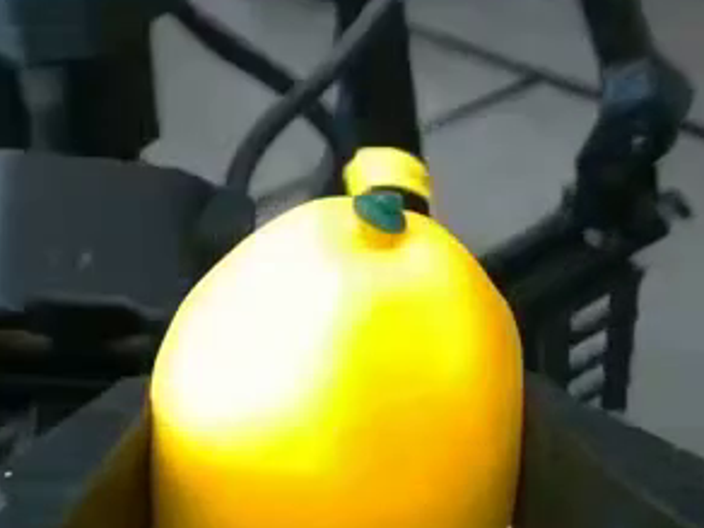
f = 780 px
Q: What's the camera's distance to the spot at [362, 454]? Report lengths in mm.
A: 84 mm, roughly.
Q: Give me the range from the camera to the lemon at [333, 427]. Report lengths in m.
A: About 0.084 m from the camera.
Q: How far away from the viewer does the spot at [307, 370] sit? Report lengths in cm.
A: It's about 8.5 cm away.
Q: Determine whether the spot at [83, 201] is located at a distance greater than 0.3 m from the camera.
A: No.
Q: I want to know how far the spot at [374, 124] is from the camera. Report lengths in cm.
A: Estimated at 56.1 cm.
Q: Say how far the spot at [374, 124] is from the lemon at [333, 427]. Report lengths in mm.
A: It comes to 492 mm.
